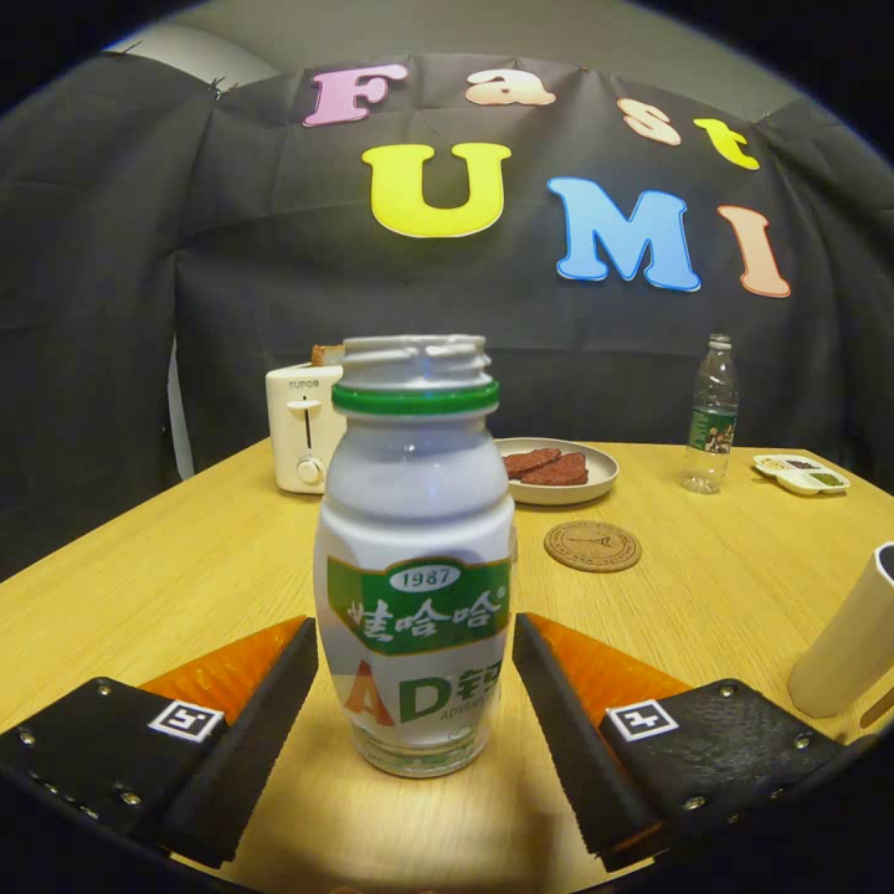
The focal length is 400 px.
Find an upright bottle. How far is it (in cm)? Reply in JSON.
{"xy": [415, 559], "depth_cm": 9.1}
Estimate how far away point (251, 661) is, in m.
0.102
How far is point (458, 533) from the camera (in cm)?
9.4
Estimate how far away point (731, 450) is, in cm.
56.9
